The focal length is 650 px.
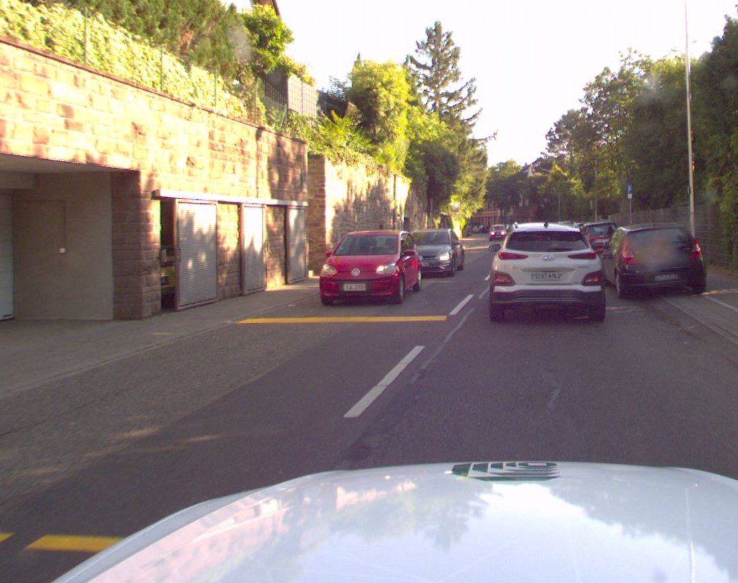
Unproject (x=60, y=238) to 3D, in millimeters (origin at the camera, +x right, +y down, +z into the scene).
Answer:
(-5067, -961, 12222)

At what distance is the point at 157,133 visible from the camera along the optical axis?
12111 millimetres

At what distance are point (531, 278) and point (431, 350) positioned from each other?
2.29 m

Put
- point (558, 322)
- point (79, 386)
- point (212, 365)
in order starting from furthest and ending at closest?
point (558, 322), point (212, 365), point (79, 386)

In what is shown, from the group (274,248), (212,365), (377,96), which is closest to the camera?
(212,365)

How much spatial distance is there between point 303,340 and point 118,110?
5020 millimetres

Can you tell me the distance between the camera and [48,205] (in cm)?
1225

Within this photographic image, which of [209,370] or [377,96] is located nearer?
[209,370]

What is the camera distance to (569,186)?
73801 mm

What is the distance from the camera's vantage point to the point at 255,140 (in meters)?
15.7

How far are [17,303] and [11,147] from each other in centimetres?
425

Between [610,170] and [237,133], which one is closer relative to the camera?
[237,133]

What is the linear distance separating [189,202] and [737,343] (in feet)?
32.6

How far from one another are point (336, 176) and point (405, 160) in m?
12.3

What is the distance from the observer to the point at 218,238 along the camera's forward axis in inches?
556

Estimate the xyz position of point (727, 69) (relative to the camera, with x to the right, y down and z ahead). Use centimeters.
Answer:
(883, -536, 1411)

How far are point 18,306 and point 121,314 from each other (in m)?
1.91

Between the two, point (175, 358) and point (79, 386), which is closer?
point (79, 386)

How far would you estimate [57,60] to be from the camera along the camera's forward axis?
973 centimetres

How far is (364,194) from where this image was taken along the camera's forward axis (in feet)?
79.1

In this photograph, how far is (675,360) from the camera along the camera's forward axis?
263 inches

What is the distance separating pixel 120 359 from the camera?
860cm

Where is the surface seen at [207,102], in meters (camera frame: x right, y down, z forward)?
(-3.58, -4.35, 15.54)
